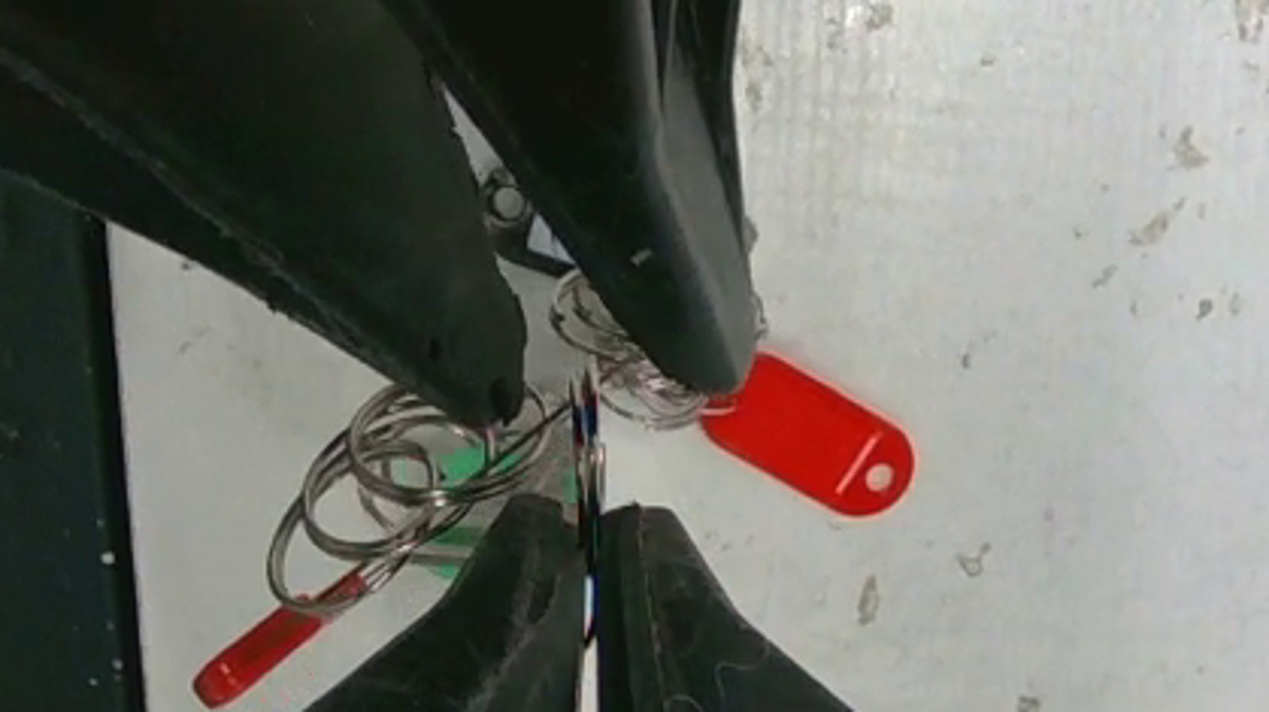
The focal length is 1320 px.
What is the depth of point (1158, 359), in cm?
27.2
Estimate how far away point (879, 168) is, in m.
0.261
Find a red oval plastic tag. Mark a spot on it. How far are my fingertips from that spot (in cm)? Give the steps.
Where the fingertips would meet: at (587, 517), depth ≈ 14.9 cm
Red oval plastic tag: at (788, 425), depth ≈ 27.0 cm
Ahead = object depth − fingertip depth = 27.0 − 14.9 = 12.1 cm
Right of the fingertips ≈ 3.9 cm
Down from the fingertips ≈ -0.4 cm
Total distance = √(ahead² + right² + down²) = √(12.1² + 3.9² + (-0.4)²) = 12.7 cm
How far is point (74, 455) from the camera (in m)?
0.272
